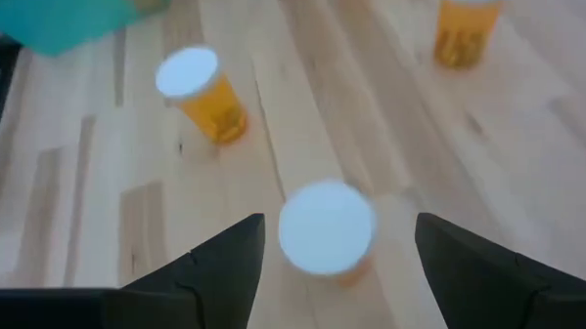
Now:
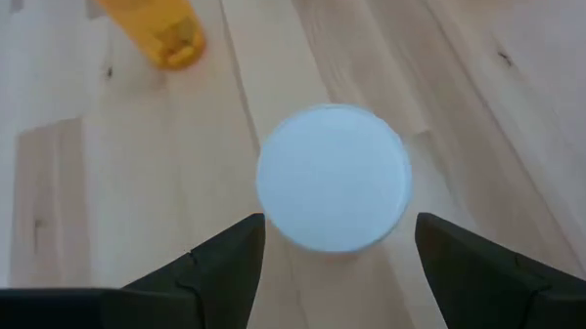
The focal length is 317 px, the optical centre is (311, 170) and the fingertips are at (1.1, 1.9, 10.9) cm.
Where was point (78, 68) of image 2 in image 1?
[159, 145]
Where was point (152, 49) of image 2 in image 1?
[209, 129]
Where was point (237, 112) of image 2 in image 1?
[269, 174]
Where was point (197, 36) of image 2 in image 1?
[241, 119]
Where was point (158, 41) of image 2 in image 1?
[214, 124]
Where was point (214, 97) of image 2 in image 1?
[253, 163]
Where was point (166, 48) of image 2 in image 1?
[219, 128]
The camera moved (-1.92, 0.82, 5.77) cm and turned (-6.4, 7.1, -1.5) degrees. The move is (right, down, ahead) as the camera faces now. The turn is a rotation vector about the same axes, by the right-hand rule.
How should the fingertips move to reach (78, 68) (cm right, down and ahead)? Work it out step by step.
In image 1: (159, 145)
Lens distortion: small
Without the rotation = (159, 145) rotated by (6.4, -7.1, 1.5) degrees = (105, 101)
Shift in y = 101 - 68 = 33 px
Pixels from centre = 101 - 170 = -69 px
Depth = (focal length × move down - pixels from centre × move ahead) / shift = (317 × 0.82 - (-69) × 5.77) / 33 = (259.94 - (-398.13)) / 33 = 658.07 / 33 = 19.9 cm
Right of the camera ≈ -14.8 cm
Down from the camera ≈ -6.5 cm
Offset = (right, down, depth) - fingertips = (-14.8, -6.5, 19.9) - (1.1, 1.9, 10.9) = (-15.9, -8.4, 9.0) cm
If I closed now, would that point be between the fingertips? no
